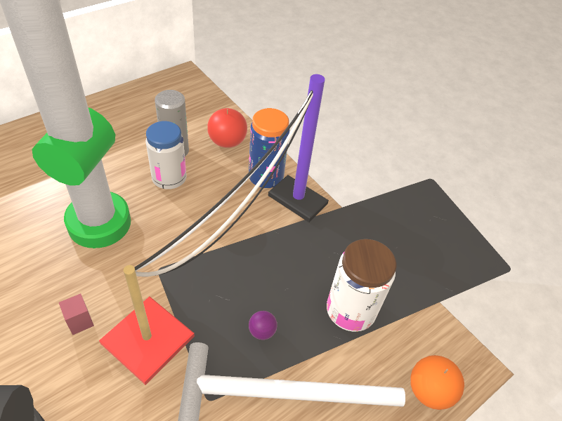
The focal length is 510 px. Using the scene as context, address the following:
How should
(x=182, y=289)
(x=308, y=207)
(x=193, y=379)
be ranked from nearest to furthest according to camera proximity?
(x=193, y=379) < (x=182, y=289) < (x=308, y=207)

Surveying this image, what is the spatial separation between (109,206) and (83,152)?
5.84 inches

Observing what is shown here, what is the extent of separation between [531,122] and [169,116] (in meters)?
2.184

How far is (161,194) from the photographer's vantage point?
3.084ft

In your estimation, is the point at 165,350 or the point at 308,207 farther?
the point at 308,207

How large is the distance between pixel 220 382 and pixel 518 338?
1.402m

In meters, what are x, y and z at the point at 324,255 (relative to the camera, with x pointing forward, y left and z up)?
(0.880, -0.075, -0.077)

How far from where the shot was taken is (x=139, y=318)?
0.689 m

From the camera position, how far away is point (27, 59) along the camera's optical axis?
1.958ft

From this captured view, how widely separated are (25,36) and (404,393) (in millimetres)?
657

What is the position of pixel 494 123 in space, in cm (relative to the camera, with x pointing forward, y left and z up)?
(250.0, -104.6, 42.9)

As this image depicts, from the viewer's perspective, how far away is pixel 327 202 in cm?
94.4

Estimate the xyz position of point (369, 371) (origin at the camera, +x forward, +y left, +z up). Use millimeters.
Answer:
(753, -130, -238)

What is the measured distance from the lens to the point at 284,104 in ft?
8.077

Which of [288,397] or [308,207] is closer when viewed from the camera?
[288,397]

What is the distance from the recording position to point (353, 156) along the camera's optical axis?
2268 mm

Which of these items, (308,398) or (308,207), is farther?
(308,207)

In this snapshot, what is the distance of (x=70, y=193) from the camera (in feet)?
2.579

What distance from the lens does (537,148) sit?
2.404 metres

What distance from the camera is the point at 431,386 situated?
2.248 feet

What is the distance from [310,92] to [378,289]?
0.986 ft

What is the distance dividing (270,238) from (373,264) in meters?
0.243

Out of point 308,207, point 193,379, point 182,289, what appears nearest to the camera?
point 193,379
